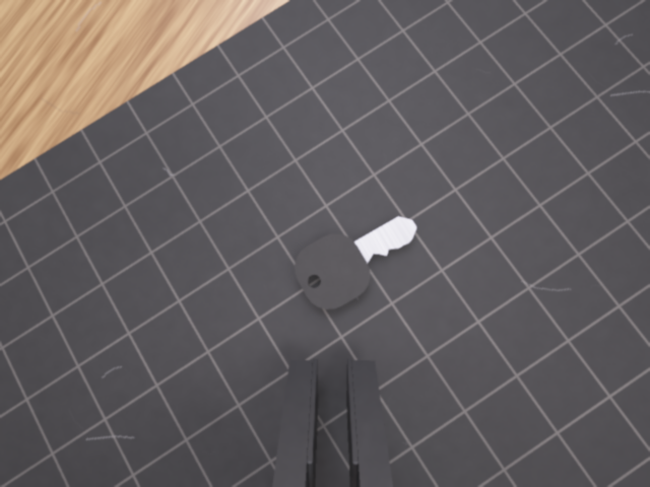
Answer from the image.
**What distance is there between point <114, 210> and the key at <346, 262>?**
About 7.8 cm

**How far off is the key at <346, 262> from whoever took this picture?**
About 11.4 cm

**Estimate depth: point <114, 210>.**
About 12.4 cm

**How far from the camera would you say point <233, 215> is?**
About 12.1 cm

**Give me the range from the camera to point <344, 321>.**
About 11.4 cm

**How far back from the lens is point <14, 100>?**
About 13.3 cm

